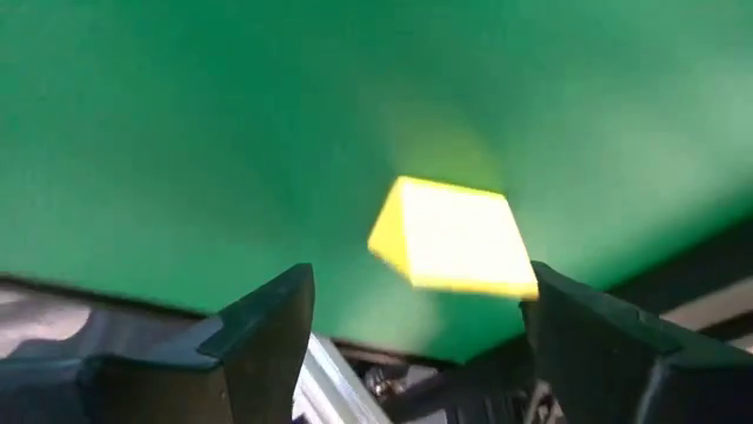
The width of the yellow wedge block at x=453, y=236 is 1.7 in.
